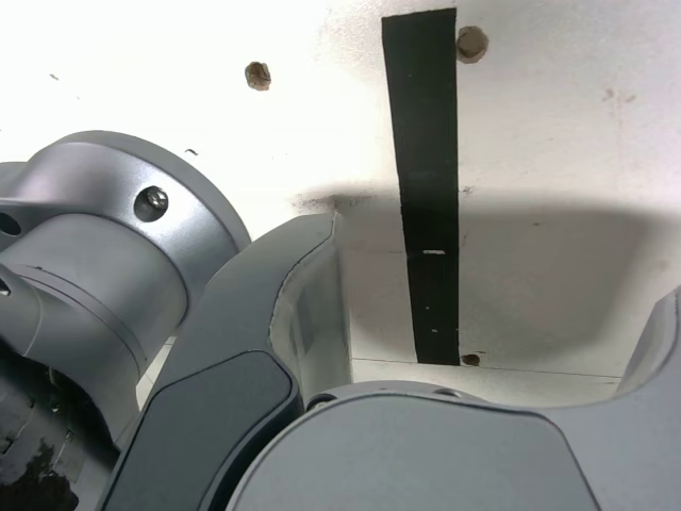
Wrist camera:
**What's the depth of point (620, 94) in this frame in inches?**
4.4

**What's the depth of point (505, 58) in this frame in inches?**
4.4

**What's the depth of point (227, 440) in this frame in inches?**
2.4

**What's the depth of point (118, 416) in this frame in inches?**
5.2

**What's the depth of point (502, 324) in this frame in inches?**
6.9

